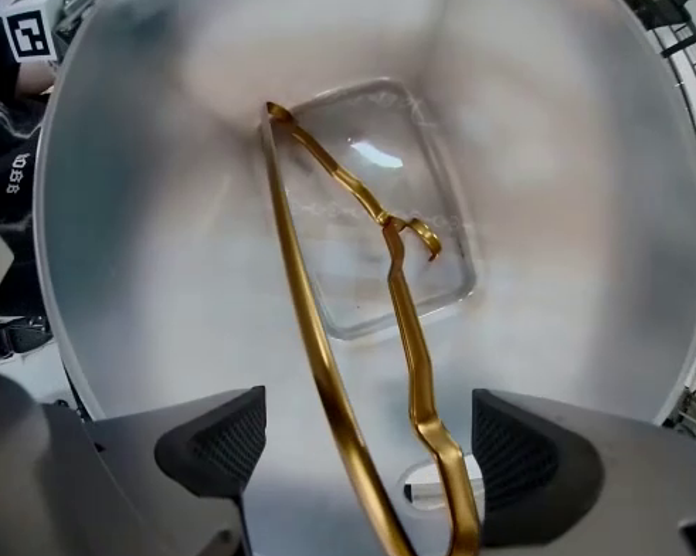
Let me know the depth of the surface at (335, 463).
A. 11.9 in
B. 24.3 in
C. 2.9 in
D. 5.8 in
A.
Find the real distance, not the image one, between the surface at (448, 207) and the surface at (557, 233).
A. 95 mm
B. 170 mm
B.
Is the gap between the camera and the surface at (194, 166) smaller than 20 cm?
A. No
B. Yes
A.
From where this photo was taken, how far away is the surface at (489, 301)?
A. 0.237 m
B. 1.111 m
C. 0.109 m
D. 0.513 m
A.
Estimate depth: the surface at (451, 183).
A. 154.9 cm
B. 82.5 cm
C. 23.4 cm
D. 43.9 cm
C.
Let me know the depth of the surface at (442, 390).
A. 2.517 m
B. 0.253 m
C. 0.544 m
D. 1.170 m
B.
